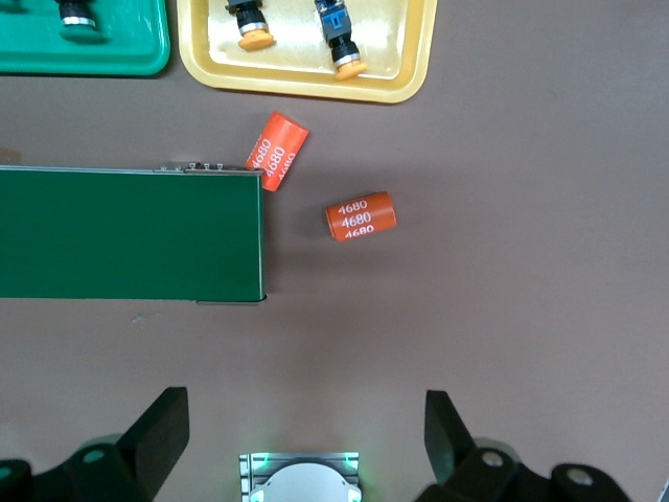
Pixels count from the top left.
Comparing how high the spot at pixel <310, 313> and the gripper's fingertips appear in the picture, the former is higher.
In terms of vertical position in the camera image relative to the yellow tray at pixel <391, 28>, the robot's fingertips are further down.
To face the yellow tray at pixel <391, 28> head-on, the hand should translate 7.4 centimeters to the right and 27.5 centimeters up.
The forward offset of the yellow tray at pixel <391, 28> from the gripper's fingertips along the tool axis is 31.8 centimeters.
